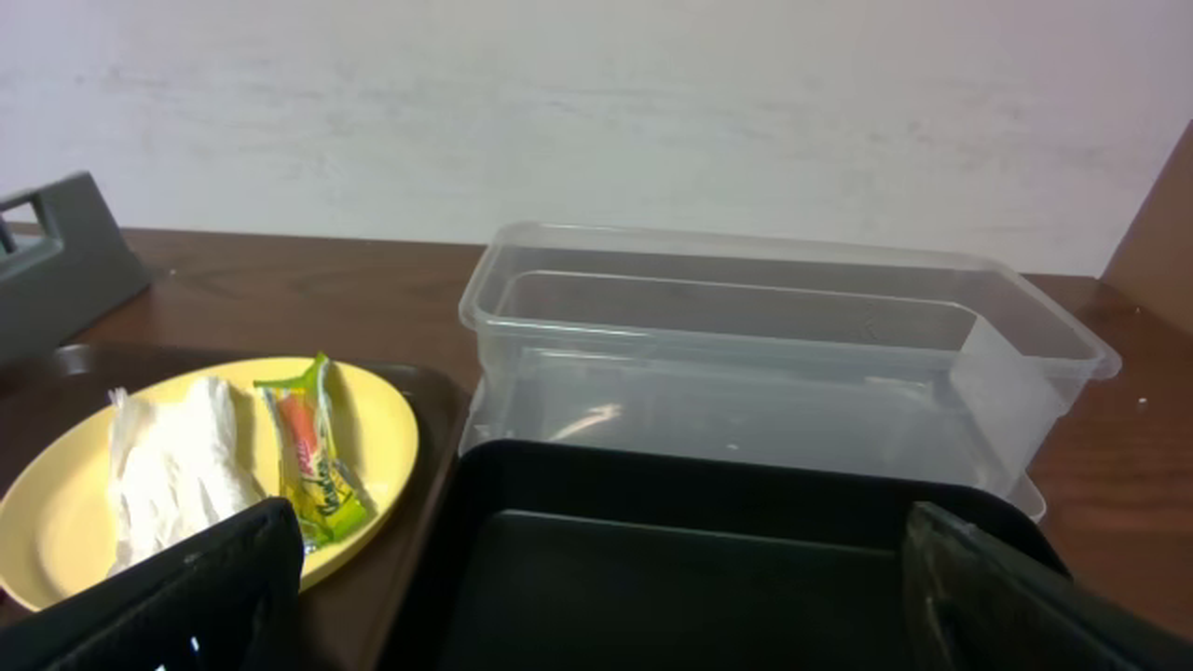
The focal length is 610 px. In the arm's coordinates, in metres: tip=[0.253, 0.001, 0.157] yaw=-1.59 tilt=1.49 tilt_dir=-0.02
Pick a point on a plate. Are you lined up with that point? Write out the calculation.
Plate: pixel (56, 519)
Where the gripper would land if lowered straight down: below the image
Offset right in the image ≈ -0.251 m
Offset up in the image ≈ 0.138 m
Image right, in the arm's axes = (cos(yaw), sin(yaw)) = (cos(-1.59), sin(-1.59)) = (-0.019, -1.000)
Image up, in the arm's axes = (-sin(yaw), cos(yaw)) = (1.000, -0.019)
Move = offset right × image right + offset up × image up = -0.251 × (-0.019, -1.000) + 0.138 × (1.000, -0.019) = (0.143, 0.248) m
Target = tip + move = (0.253, 0.001) + (0.143, 0.248) = (0.396, 0.249) m
Distance to move = √(0.143² + 0.248²) = 0.286 m
Lined up (within 0.02 m)? 0.286 ≥ 0.02, so no
